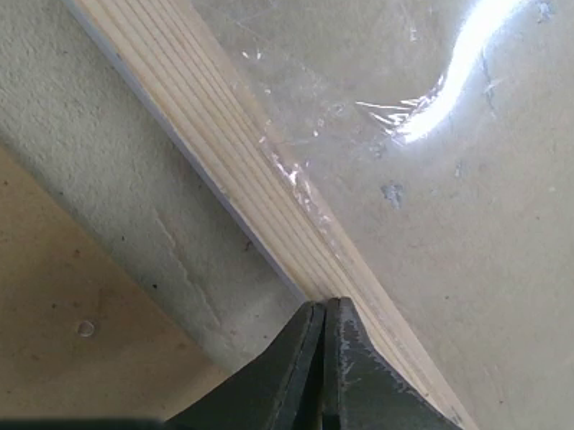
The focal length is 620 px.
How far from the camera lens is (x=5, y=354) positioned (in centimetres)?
13.8

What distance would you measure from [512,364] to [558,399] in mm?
36

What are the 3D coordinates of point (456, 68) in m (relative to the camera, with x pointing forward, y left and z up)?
(0.166, -0.047, 0.041)

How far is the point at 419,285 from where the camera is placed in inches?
7.26

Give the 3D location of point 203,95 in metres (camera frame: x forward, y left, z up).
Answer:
(0.129, 0.017, 0.024)

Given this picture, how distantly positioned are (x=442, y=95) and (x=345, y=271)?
5.6 centimetres

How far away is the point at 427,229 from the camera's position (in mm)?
179

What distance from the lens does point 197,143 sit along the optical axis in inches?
5.17

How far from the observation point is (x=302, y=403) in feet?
0.276

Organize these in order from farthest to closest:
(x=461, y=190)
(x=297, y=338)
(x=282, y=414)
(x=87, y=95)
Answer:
1. (x=461, y=190)
2. (x=87, y=95)
3. (x=297, y=338)
4. (x=282, y=414)

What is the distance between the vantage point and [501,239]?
0.631 feet

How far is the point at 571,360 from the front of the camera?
0.743 feet

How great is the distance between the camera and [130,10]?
0.398ft

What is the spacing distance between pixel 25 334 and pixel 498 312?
14.2cm

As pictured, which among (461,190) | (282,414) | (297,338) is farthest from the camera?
(461,190)

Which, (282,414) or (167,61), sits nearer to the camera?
(282,414)

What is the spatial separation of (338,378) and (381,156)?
0.085 metres

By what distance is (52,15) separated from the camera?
0.413 ft

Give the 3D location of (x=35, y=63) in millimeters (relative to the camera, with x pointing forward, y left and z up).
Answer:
(128, 49, 30)

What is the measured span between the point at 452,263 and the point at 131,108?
0.105 metres

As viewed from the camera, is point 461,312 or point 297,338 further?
point 461,312

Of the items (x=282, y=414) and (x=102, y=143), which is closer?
(x=282, y=414)

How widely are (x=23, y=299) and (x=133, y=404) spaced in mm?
37
